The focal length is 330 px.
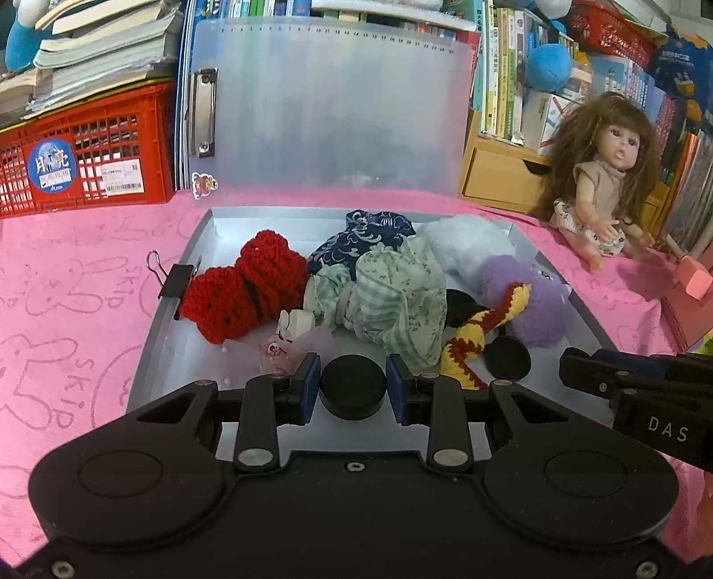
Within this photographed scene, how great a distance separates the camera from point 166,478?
4.8 centimetres

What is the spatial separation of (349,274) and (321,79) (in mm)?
240

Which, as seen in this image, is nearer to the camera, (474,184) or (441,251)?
(441,251)

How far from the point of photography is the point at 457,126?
356 mm

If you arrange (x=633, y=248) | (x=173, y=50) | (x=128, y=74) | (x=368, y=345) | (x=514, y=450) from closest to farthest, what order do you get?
(x=514, y=450), (x=368, y=345), (x=128, y=74), (x=173, y=50), (x=633, y=248)

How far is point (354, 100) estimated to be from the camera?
33.2 centimetres

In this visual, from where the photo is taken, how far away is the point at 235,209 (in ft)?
0.888

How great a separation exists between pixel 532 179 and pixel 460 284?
0.269 m

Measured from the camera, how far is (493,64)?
37.3 cm

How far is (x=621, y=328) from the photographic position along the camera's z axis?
255 mm

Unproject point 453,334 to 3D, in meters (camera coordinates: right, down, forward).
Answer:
(0.065, 0.036, 0.215)

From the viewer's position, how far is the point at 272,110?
1.045ft

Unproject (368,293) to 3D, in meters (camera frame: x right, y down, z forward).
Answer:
(0.007, 0.006, 0.170)

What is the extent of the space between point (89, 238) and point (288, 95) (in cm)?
26.4

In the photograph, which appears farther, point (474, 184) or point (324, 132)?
point (474, 184)

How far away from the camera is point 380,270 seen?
0.176 meters

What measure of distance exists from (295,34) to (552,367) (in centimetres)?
39.1

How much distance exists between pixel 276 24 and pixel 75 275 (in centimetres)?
31.8

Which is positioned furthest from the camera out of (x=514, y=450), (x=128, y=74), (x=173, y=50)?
(x=173, y=50)

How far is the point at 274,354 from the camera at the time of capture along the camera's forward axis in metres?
0.172

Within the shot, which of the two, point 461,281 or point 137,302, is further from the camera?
point 461,281

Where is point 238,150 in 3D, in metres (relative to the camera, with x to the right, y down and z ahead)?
(-0.127, -0.141, 0.324)

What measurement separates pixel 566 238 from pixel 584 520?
0.411 meters
